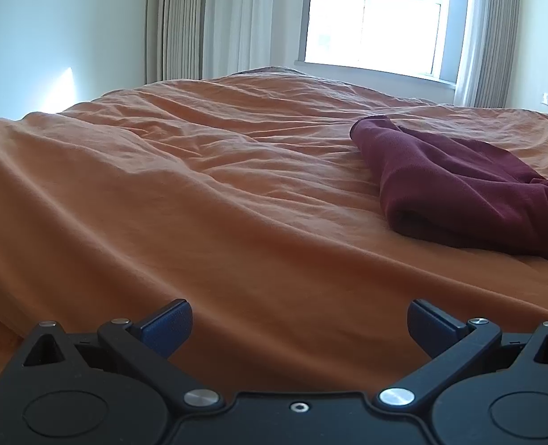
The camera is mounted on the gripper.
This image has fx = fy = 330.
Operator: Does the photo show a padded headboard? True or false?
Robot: false
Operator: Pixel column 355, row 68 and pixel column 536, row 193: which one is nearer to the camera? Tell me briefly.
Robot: Pixel column 536, row 193, by the look of it.
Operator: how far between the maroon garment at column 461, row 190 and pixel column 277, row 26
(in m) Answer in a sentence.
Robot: That's roughly 2.8 meters.
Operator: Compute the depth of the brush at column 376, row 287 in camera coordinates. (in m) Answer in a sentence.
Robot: I can't see the brush here.
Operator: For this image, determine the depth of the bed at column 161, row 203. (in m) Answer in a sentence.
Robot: The camera is 0.2 meters from the bed at column 161, row 203.
